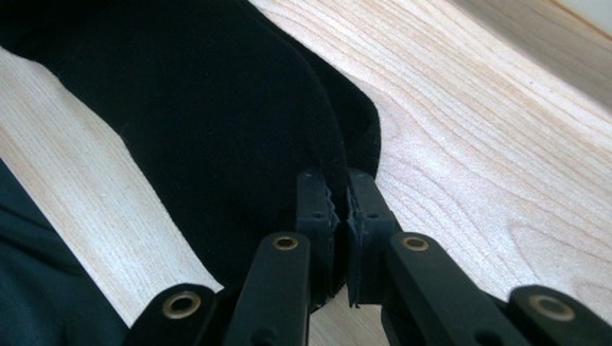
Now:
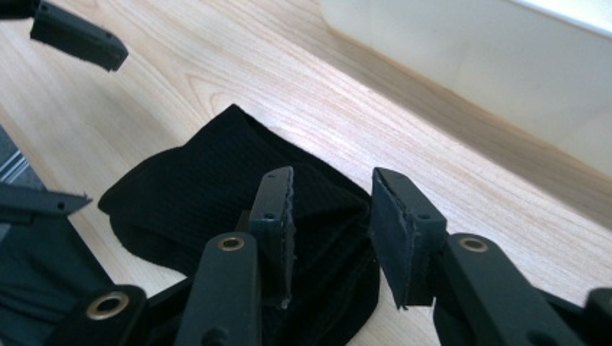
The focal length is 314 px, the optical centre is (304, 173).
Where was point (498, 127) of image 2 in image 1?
[563, 24]
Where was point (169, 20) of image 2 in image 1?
out of view
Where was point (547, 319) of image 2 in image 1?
on the gripper
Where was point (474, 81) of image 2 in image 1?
out of view
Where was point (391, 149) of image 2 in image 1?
[414, 45]
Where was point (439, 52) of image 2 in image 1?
out of view
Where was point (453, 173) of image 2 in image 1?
[494, 83]
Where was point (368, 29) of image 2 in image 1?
out of view
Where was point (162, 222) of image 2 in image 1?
moved
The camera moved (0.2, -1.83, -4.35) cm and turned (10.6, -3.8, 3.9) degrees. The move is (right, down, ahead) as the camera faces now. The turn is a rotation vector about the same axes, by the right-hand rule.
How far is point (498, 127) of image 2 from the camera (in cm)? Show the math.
Match in image 1: (563, 24)
Lens distortion: small
Corrected for the turn = (563, 24) rotated by (-10.6, 3.8, -3.9) degrees = (570, 67)
Parallax in x = 570 - 498 = 72 px
Pixels from centre = 570 - 304 = 266 px
Depth = (focal length * move right - pixels from centre * move ahead) / parallax = (314 * 0.2 - 266 * (-4.35)) / 72 = (62.8 - (-1157.1)) / 72 = 1219.9 / 72 = 16.9 cm
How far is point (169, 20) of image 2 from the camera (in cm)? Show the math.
Match in image 1: out of view, so can't triangulate
Depth by eye: about 25.7 cm
